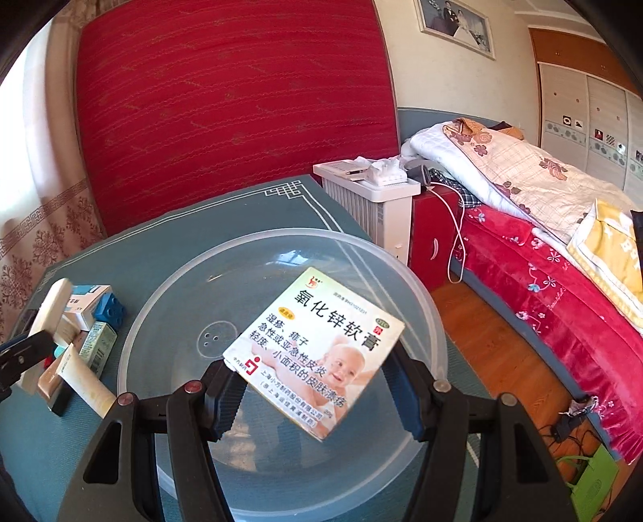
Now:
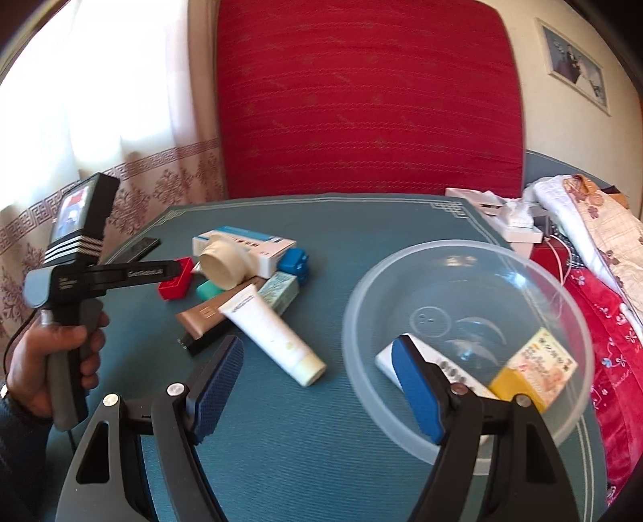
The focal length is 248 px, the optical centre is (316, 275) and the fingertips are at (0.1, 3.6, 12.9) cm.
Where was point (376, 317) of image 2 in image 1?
[151, 349]
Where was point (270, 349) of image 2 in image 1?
[86, 399]
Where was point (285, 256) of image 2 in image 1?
[98, 305]
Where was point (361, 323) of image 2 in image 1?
[133, 361]
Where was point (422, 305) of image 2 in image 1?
[210, 322]
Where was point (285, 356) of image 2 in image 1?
[93, 404]
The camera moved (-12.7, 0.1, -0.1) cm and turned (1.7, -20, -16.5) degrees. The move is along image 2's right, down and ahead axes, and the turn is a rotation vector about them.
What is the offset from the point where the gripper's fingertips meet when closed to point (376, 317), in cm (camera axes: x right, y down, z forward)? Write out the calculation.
In image 1: (151, 349)
Lens distortion: too large to triangulate
Depth ≈ 19.5 cm
Right of the camera ≈ 4.9 cm
Down from the camera ≈ 3.4 cm
Offset = (right, down, depth) - fingertips = (4.9, 3.4, 19.5) - (0.1, 3.6, 12.9) = (4.8, -0.2, 6.6) cm
Would the fingertips close on that exact spot? no
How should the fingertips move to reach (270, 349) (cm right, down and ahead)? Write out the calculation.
In image 1: (86, 399)
Lens distortion: too large to triangulate
Depth ≈ 17.6 cm
Right of the camera ≈ -3.4 cm
Down from the camera ≈ 5.5 cm
Offset = (right, down, depth) - fingertips = (-3.4, 5.5, 17.6) - (0.1, 3.6, 12.9) = (-3.5, 1.9, 4.7) cm
Would the fingertips close on that exact spot? no
